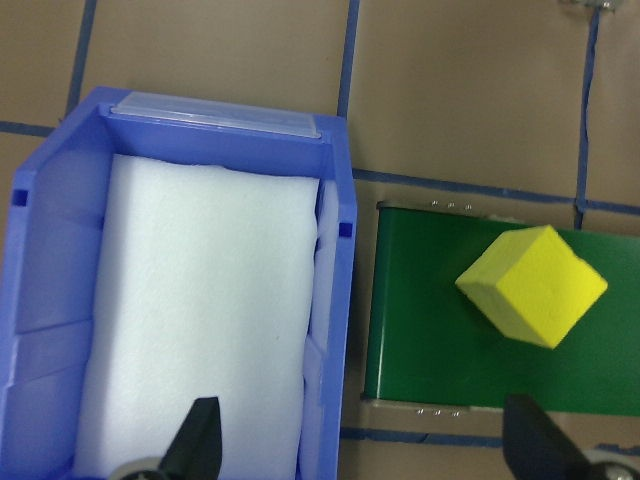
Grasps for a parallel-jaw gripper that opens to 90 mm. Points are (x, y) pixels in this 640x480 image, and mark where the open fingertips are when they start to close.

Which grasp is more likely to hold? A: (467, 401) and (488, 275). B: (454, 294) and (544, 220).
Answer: B

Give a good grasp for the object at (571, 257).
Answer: [[520, 348], [526, 225]]

